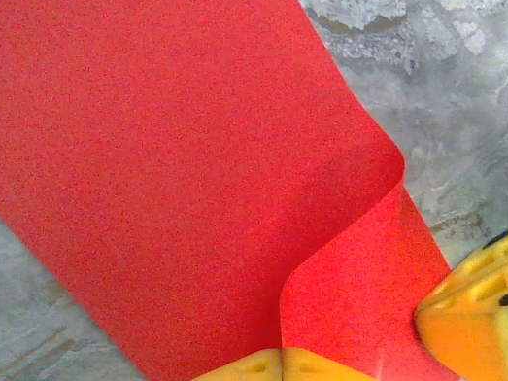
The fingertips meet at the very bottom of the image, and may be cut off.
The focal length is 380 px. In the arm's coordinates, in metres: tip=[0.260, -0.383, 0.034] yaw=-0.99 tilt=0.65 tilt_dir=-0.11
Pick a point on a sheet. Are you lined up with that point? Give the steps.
Sheet: pixel (174, 168)
Going straight down, the gripper lands at: (256, 354)
Gap right in the image ≈ -0.023 m
Gap up in the image ≈ 0.050 m
Image right, in the arm's axes = (cos(yaw), sin(yaw)) = (cos(-0.99), sin(-0.99)) = (0.549, -0.836)
Image up, in the arm's axes = (-sin(yaw), cos(yaw)) = (0.836, 0.549)
Move = gap right × image right + gap up × image up = -0.023 × (0.549, -0.836) + 0.050 × (0.836, 0.549) = (0.029, 0.047) m
Goal = tip + move = (0.260, -0.383) + (0.029, 0.047) = (0.289, -0.336) m
Length of the move = √(0.029² + 0.047²) = 0.055 m
Lined up (within 0.02 m)? 0.055 ≥ 0.02, so no
